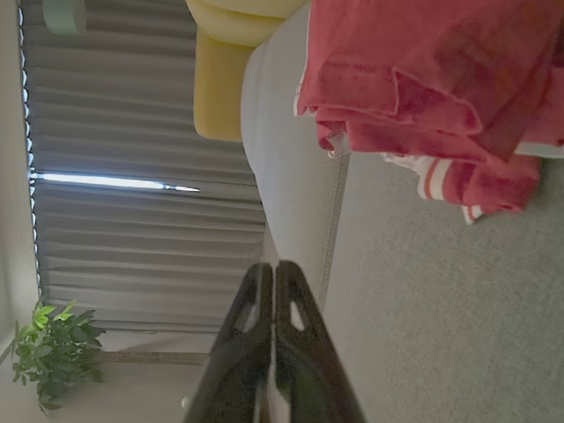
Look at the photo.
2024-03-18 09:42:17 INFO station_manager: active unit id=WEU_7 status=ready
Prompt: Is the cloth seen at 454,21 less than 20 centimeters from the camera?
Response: yes

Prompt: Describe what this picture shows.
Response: A sideways view of a room shows a dark gripper over a grey couch with red fabric items on it, a yellow cushion, closed grey curtains and a leafy green plant.

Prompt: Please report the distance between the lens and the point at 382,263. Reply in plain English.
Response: Roughly 28.2 centimeters.

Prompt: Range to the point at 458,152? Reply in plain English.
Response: Close to 15.6 centimeters.

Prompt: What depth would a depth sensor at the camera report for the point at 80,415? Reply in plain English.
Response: The point at 80,415 sits about 304.6 centimeters away.

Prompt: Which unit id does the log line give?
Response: The log line gives the unit id WEU_7.

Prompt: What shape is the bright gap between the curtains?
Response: A long, thin strip

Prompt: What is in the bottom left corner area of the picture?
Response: It is a plant with green leaves.

